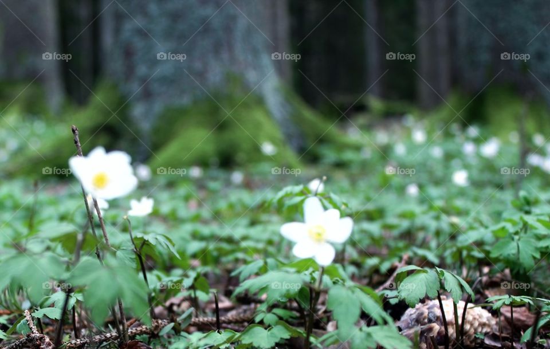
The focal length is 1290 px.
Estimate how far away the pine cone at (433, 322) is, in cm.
74.6
